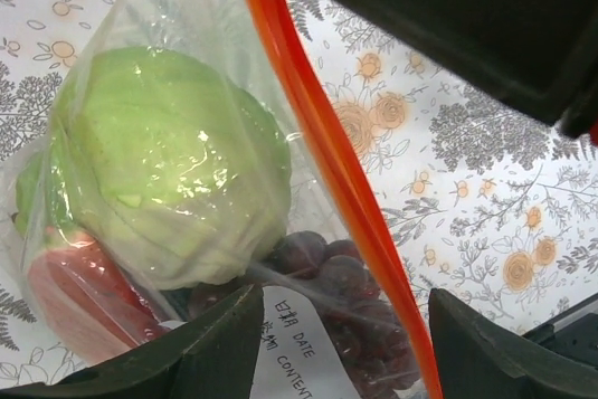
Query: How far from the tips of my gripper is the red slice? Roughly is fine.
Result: 10 cm
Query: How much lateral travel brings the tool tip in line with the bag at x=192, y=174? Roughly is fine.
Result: left: 5 cm
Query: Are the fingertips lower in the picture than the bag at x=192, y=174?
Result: yes
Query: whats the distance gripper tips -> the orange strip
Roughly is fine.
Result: 5 cm
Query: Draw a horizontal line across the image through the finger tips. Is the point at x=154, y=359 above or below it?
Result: below
